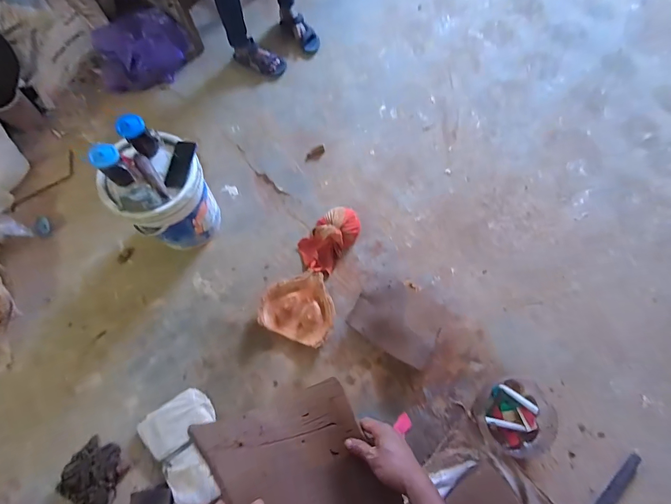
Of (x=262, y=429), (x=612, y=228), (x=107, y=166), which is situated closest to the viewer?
(x=262, y=429)

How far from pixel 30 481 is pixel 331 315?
43.80 inches

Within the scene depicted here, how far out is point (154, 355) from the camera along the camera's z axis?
1.28 metres

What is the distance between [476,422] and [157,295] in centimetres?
122.9

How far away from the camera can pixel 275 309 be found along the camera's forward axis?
4.261 feet

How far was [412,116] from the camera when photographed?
1597 mm

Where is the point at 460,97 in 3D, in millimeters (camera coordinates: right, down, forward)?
(584, -724, 1648)

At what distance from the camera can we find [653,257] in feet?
4.47

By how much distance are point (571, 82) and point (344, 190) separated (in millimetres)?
1197

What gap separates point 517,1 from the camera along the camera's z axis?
5.838 feet

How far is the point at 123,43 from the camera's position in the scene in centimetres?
150.0

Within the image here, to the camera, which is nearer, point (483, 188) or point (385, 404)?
point (385, 404)

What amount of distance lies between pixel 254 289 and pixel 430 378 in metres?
0.72

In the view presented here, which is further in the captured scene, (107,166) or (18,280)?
(18,280)

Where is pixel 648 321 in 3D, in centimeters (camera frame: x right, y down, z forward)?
(115.6, 25.5, 130.2)

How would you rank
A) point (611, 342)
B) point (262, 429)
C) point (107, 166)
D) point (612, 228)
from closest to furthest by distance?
point (262, 429) → point (107, 166) → point (611, 342) → point (612, 228)

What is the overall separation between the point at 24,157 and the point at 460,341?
186.9 cm

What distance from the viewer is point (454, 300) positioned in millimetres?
1356

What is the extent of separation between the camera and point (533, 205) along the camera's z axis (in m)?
1.48

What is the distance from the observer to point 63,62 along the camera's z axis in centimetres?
148.0

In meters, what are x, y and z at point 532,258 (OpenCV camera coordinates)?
(0.778, 0.027, 1.389)

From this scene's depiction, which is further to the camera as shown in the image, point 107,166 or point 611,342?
point 611,342

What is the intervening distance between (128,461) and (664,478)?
1758 mm
